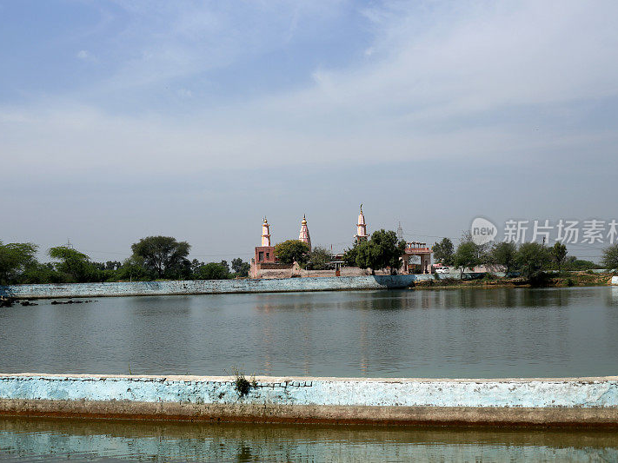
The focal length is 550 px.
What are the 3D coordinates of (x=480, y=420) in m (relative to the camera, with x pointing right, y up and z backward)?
(3.05, -3.38, -9.82)

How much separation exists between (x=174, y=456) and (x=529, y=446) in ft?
19.9

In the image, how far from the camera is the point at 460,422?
9.89 metres

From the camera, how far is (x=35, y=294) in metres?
65.8

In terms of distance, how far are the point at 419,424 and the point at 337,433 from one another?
149 cm

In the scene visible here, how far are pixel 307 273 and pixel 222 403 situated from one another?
6732 cm

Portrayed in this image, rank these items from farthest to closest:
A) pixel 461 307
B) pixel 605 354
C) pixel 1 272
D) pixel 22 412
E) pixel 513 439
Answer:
1. pixel 1 272
2. pixel 461 307
3. pixel 605 354
4. pixel 22 412
5. pixel 513 439

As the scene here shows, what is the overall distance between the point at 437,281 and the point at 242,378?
6439 centimetres

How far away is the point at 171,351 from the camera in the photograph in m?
21.4

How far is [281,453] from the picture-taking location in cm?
951

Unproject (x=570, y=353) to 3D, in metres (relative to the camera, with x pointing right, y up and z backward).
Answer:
(8.53, -3.97, -17.92)

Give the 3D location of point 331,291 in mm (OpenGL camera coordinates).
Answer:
(2899, -7683, -70715)

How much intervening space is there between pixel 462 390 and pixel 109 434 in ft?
22.1

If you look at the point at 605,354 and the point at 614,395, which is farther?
the point at 605,354

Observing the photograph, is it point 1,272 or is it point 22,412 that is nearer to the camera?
point 22,412

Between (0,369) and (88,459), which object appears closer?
(88,459)

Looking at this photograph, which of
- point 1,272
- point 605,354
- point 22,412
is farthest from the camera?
point 1,272

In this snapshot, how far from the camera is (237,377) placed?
35.3ft

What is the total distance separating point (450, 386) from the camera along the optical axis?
9.95 metres

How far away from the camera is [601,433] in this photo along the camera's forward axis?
9.37m

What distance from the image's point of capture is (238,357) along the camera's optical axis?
1914 cm

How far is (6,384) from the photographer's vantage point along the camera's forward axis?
1185cm

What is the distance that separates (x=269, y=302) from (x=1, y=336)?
26.7 m
